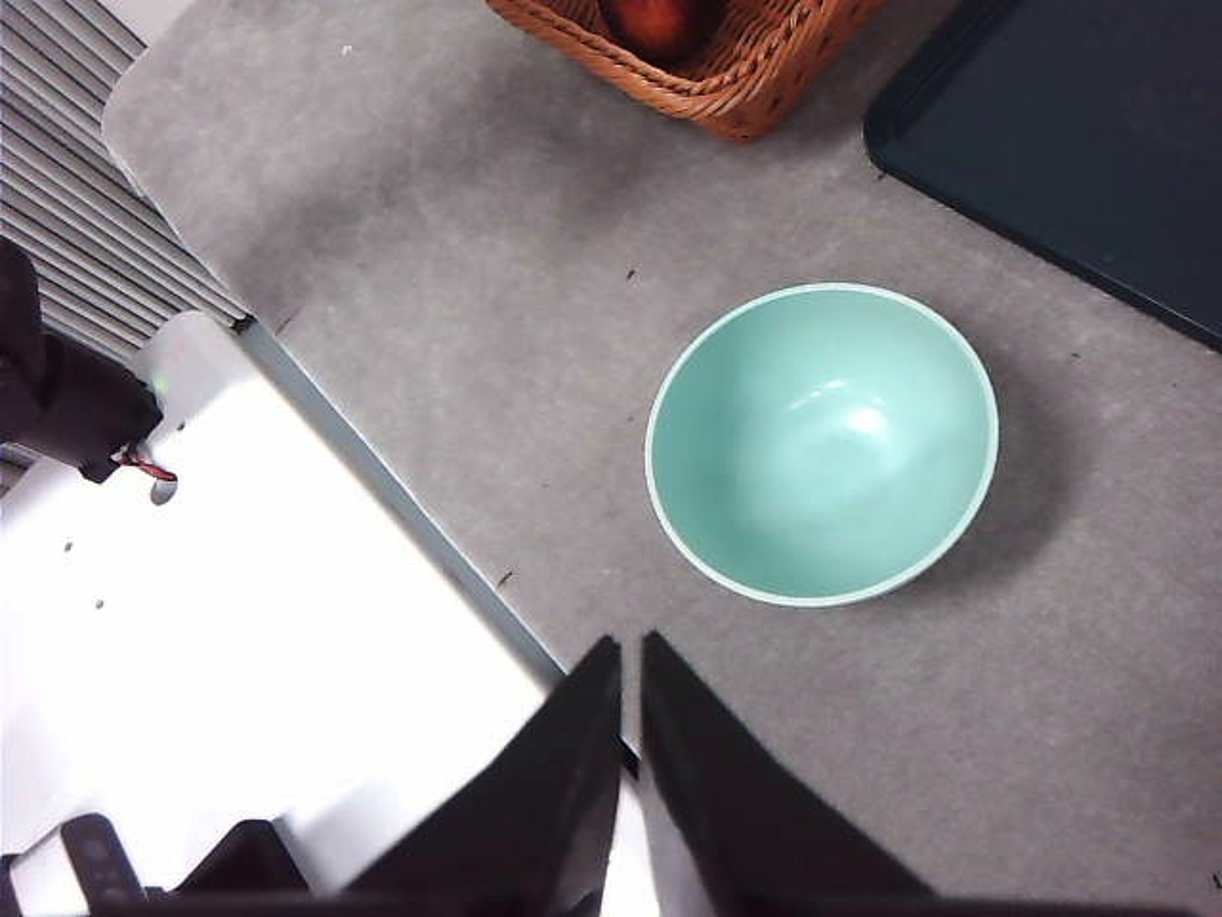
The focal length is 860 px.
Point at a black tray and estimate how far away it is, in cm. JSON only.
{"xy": [1058, 119], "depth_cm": 35.8}
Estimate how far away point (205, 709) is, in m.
0.415
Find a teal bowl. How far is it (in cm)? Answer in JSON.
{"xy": [821, 440], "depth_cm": 34.8}
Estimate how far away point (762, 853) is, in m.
0.071
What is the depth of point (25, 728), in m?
0.453
